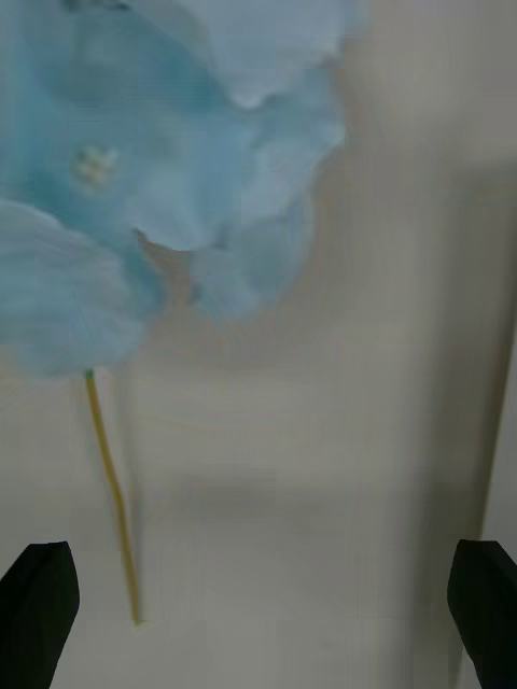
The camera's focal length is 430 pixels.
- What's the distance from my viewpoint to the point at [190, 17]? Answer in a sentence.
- From the viewpoint of this photo, the point at [190, 17] is 12.9 centimetres away.
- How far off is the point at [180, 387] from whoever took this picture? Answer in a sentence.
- The point at [180, 387] has a depth from the camera of 16.8 centimetres.
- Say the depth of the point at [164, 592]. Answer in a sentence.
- The distance from the camera to the point at [164, 592] is 20.1 centimetres.
